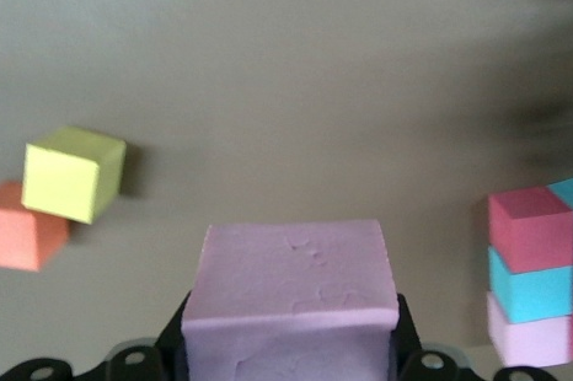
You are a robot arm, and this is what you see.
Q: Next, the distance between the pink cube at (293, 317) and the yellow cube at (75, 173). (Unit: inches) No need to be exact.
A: It's about 14 inches.
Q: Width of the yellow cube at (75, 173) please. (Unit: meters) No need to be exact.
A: Probably around 0.09 meters.
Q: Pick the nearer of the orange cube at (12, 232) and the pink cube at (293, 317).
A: Looks like the pink cube.
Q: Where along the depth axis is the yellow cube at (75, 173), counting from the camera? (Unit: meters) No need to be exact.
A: Somewhere near 0.41 meters.
